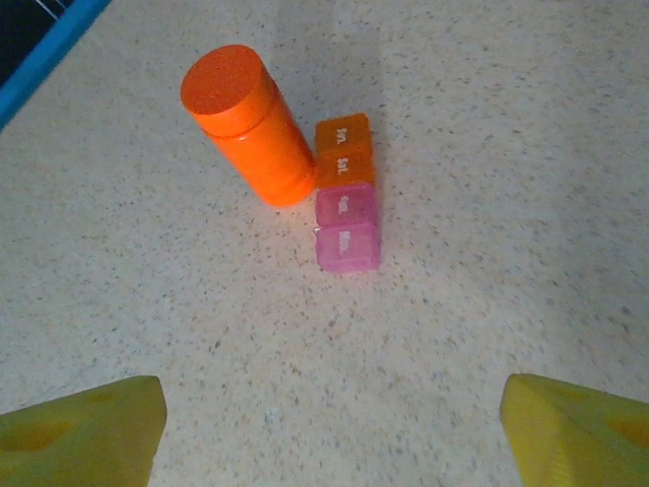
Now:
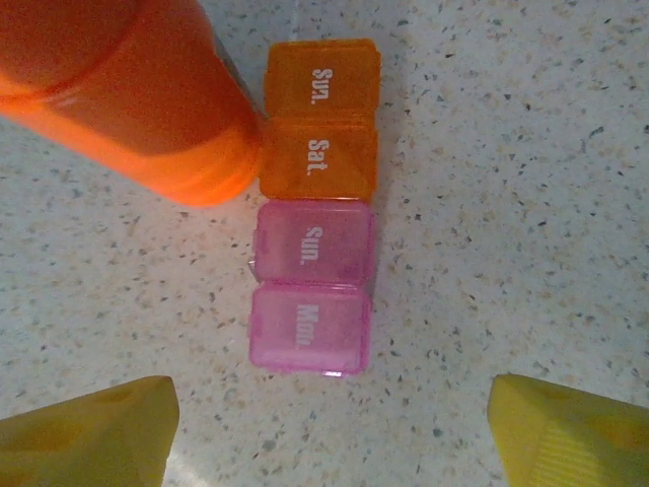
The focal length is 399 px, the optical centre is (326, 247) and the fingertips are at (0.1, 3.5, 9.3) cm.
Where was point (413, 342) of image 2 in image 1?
[405, 255]
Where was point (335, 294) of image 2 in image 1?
[357, 224]
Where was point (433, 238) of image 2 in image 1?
[410, 202]
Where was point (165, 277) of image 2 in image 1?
[269, 245]
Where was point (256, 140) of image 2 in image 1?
[312, 165]
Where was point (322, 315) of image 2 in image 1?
[352, 235]
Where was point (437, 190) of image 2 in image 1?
[409, 178]
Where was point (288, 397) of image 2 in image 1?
[340, 295]
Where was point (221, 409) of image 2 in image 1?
[304, 308]
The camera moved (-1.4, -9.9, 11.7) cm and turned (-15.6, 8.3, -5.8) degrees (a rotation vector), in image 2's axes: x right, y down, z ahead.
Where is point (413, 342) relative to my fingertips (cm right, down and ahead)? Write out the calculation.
Match in image 1: (405, 255)
Lens distortion: small
With the camera's turn undone = (405, 255) rotated by (15.6, -8.3, 5.8) degrees = (352, 150)
Parallax in y = 150 - 342 = -192 px
Pixels from centre = 150 - 247 = -97 px
Depth = (focal length * move down - pixels from centre * move ahead) / parallax = (399 * (-9.9) - (-97) * 11.7) / (-192) = (-3950.1 - (-1134.9)) / (-192) = -2815.2 / (-192) = 14.7 cm
Right of the camera = (x - centre x) * depth / focal length = (413 - 326) * 14.7 / 399 = 3.2 cm
Down from the camera = (y - centre y) * depth / focal length = (342 - 247) * 14.7 / 399 = 3.5 cm
From the fingertips = (right, down, depth) - fingertips = (3.2, 3.5, 14.7) - (0.1, 3.5, 9.3) = (3.1, 0.0, 5.4) cm
Between the fingers? no
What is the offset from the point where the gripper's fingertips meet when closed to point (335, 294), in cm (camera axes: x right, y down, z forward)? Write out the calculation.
Match in image 1: (357, 224)
Lens distortion: small
With the camera's turn undone = (357, 224) rotated by (15.6, -8.3, 5.8) degrees = (307, 111)
Parallax in y = 111 - 294 = -183 px
Pixels from centre = 111 - 247 = -136 px
Depth = (focal length * move down - pixels from centre * move ahead) / parallax = (399 * (-9.9) - (-136) * 11.7) / (-183) = (-3950.1 - (-1591.2)) / (-183) = -2358.9 / (-183) = 12.9 cm
Right of the camera = (x - centre x) * depth / focal length = (335 - 326) * 12.9 / 399 = 0.3 cm
Down from the camera = (y - centre y) * depth / focal length = (294 - 247) * 12.9 / 399 = 1.5 cm
From the fingertips = (right, down, depth) - fingertips = (0.3, 1.5, 12.9) - (0.1, 3.5, 9.3) = (0.2, -2.0, 3.6) cm
Between the fingers? no
